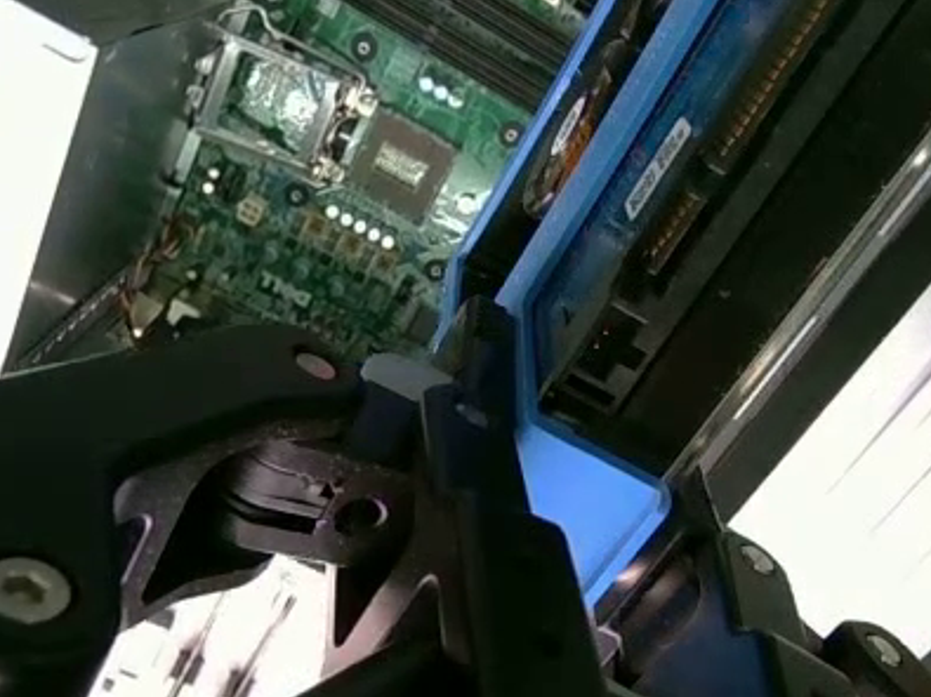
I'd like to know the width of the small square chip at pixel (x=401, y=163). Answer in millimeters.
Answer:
~41 millimeters
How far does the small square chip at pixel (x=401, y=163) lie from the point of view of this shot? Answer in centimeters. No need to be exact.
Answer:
~43 centimeters
